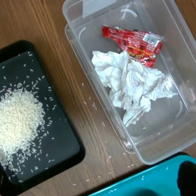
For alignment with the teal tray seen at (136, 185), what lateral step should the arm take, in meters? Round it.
right: 0.10 meters
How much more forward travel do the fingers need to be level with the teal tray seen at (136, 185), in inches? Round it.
9 inches
